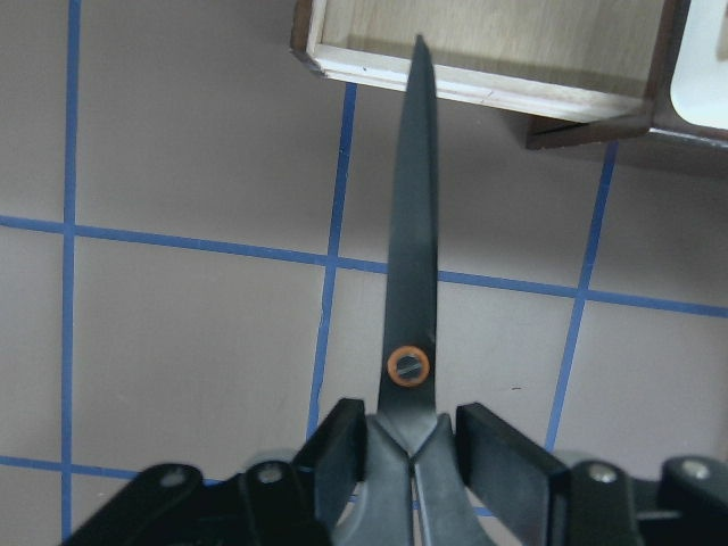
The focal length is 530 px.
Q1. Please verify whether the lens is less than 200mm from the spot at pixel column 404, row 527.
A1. yes

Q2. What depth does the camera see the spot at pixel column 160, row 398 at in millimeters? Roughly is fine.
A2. Roughly 497mm.

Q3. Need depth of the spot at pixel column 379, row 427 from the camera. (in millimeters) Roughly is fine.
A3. It's about 140mm away.

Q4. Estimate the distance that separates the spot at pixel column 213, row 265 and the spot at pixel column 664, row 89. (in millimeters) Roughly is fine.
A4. Looks like 373mm.

